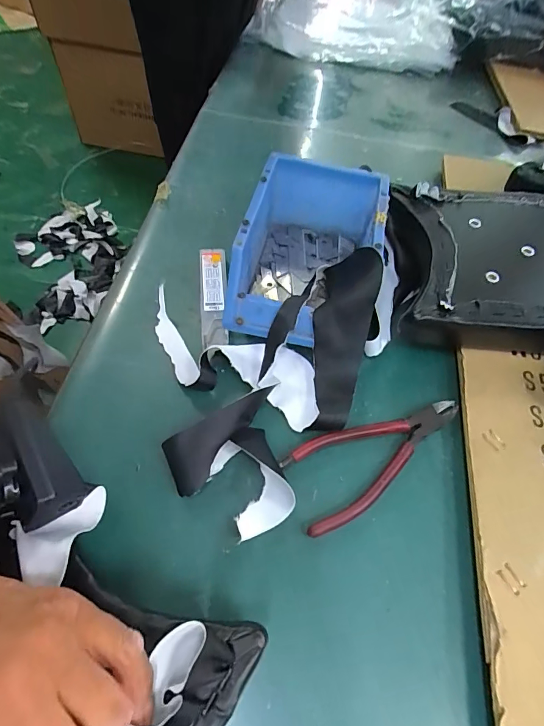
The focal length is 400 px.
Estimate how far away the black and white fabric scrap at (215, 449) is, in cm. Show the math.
Opposite edges: (215, 411), (259, 535)
Real size parallel to the image plane ≈ 9.2 cm
Size in pixels = √((259 - 215)² + (535 - 411)²) = 132 px
Depth = focal length · real size / size in pixels = 400 · 9.2 / 132 = 27.9 cm
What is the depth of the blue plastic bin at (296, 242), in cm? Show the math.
Opposite edges: (325, 165), (288, 343)
Real size parallel to the image plane ≈ 16.8 cm
Size in pixels = √((325 - 288)² + (343 - 165)²) = 182 px
Depth = focal length · real size / size in pixels = 400 · 16.8 / 182 = 36.9 cm
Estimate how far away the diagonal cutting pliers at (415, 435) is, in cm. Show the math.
Opposite edges: (281, 468), (453, 401)
Real size parallel to the image plane ≈ 14.2 cm
Size in pixels = √((453 - 281)² + (468 - 401)²) = 185 px
Depth = focal length · real size / size in pixels = 400 · 14.2 / 185 = 30.7 cm
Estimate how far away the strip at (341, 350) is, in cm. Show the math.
Opposite edges: (360, 248), (317, 431)
Real size parallel to the image plane ≈ 15.5 cm
Size in pixels = √((360 - 317)² + (431 - 248)²) = 188 px
Depth = focal length · real size / size in pixels = 400 · 15.5 / 188 = 33.0 cm
